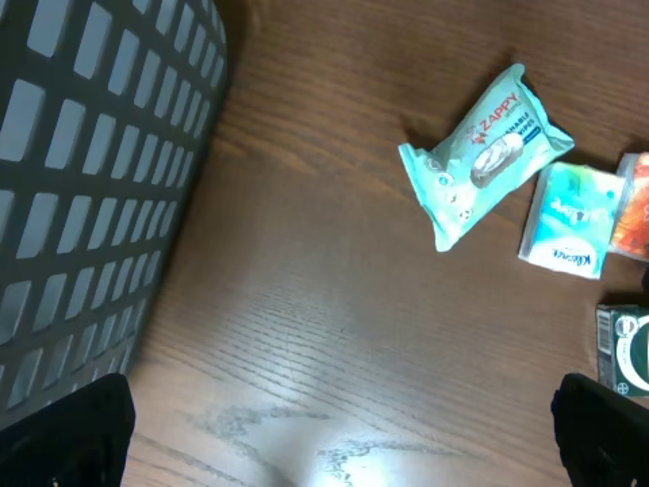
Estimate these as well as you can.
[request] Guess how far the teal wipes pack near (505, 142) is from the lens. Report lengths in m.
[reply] Roughly 0.296 metres from the viewpoint.
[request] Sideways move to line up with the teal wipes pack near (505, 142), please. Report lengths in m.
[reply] 0.112 metres right, roughly.
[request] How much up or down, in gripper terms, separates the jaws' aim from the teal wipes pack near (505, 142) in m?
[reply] Jog 0.004 metres up.
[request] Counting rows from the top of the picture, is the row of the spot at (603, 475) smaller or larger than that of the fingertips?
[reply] The row number is larger for the spot at (603, 475).
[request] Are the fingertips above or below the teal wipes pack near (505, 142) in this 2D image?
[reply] In the 2D image, the fingertips are below the teal wipes pack near (505, 142).
